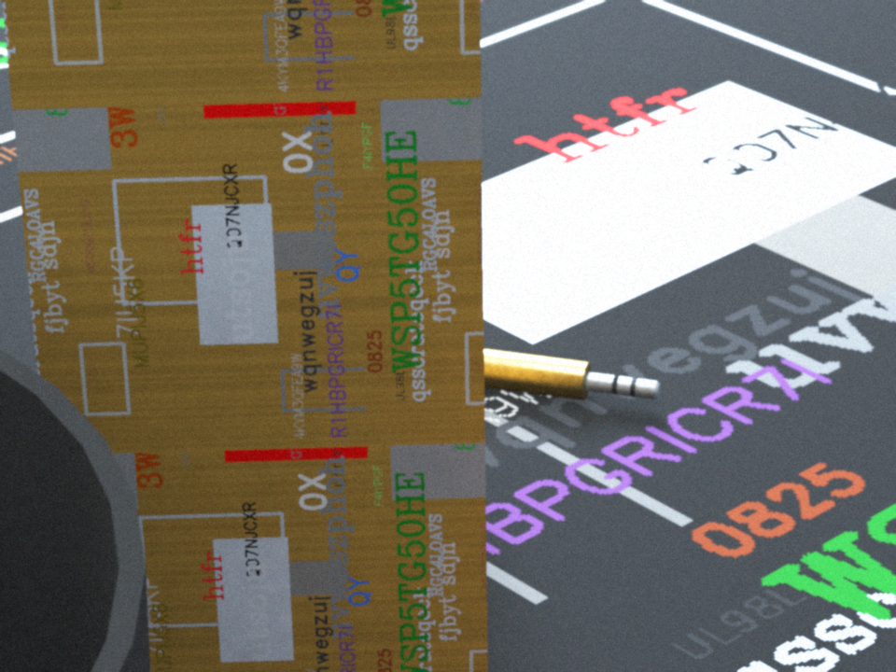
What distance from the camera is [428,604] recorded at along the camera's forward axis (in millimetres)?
440

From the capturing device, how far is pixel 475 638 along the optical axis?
443 millimetres

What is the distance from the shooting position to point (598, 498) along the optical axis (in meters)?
0.525

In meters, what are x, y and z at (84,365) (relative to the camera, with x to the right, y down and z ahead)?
(-0.052, 0.004, 0.419)

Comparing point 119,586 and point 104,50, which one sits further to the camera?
point 104,50

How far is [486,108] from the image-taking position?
67.3 centimetres

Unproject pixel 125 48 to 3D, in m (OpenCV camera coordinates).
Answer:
(-0.043, -0.039, 0.395)

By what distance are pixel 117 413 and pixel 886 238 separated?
0.778 ft

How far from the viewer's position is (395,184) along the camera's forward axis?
1.333ft

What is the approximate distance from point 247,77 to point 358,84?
0.049 ft

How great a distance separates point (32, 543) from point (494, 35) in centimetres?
34.8

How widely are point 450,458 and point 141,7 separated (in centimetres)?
8.2

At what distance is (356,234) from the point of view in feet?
1.345

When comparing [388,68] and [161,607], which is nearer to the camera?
[388,68]

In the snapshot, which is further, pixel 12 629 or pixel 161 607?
pixel 161 607

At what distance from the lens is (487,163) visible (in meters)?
0.647

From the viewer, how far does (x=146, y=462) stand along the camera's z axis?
0.427 metres
